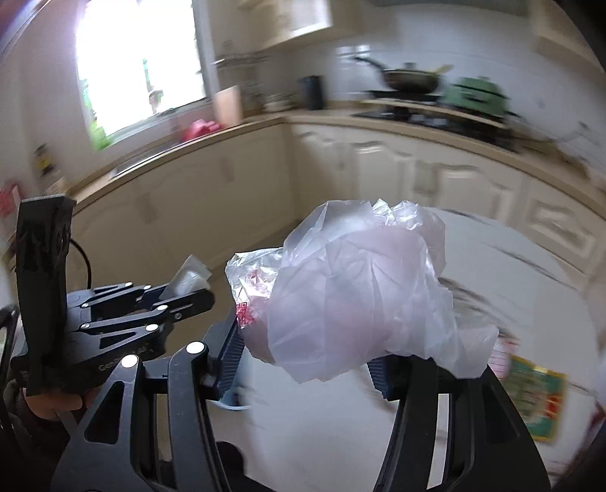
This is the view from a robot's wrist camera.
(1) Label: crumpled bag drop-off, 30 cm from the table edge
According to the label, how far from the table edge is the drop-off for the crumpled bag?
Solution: The label gives a distance of 30 cm from the table edge.
(2) quick q: the point at 251,158 under 200 cm from the cam? True or false?
Solution: True
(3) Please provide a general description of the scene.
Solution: The photo shows a kitchen with cream cabinets, a curved countertop and a bright window. In the foreground, black gripper jaws are positioned around a crumpled, whitish plastic bag above a pale, marbled surface. A second black gripper is visible at the left, and a pan and a green pot are on the stove in the background.
(4) What depth does the camera see the wrapper at 189,277 at? Reply in plain English.
Solution: The camera sees the wrapper at 189,277 at a depth of 20.8 cm.
(5) How much farther from the camera is the point at 224,204 than the point at 470,309? Reply in plain English.
Solution: Compared with the point at 470,309, the point at 224,204 is farther from the lens by 94.1 cm.
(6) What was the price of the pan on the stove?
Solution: The photo cannot show that.
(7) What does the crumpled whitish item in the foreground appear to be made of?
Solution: Thin, translucent plastic.
